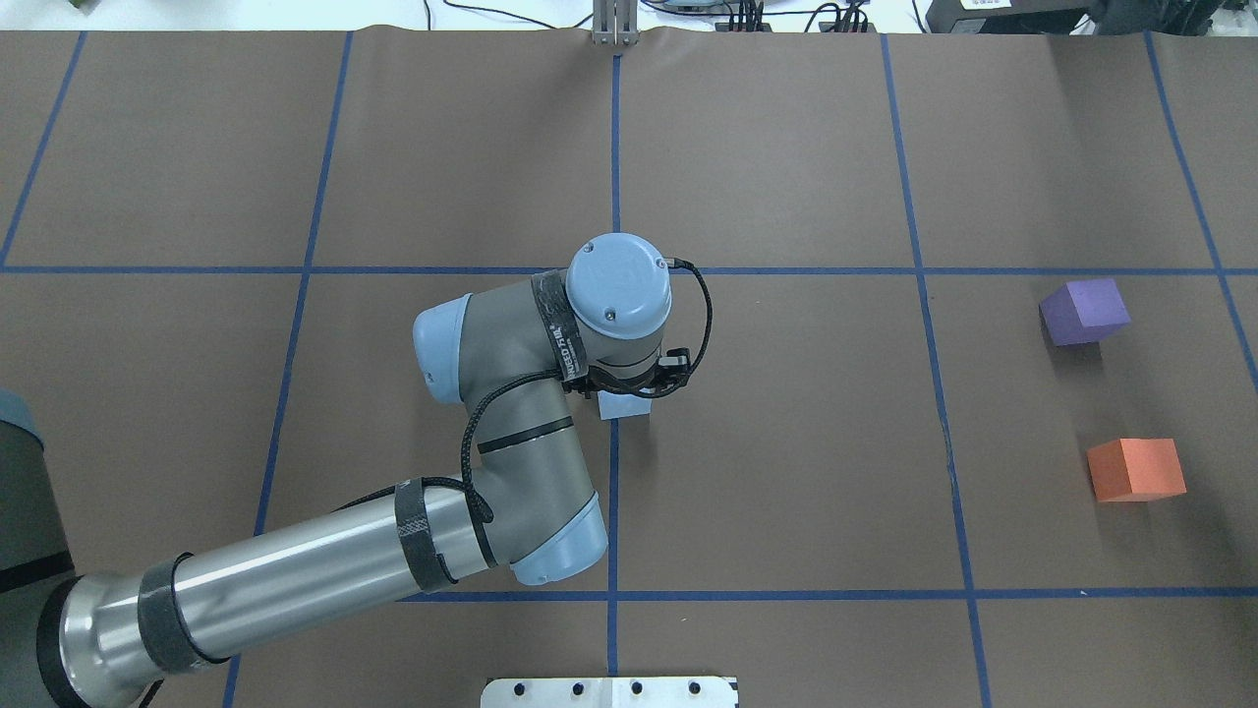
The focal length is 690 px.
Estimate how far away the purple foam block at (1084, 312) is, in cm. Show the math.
Opposite edges: (1080, 282), (1089, 341)
True size: about 7.4 cm
Apparent size = sqrt((1089 - 1080)^2 + (341 - 282)^2) = 60 px
Distance = focal length * true size / apparent size = 690 * 7.4 / 60 = 85.1 cm
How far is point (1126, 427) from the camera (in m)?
0.829
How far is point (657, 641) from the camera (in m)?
0.740
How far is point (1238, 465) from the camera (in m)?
0.821
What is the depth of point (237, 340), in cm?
85.7
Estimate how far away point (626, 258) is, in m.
0.494
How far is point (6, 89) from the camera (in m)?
0.980
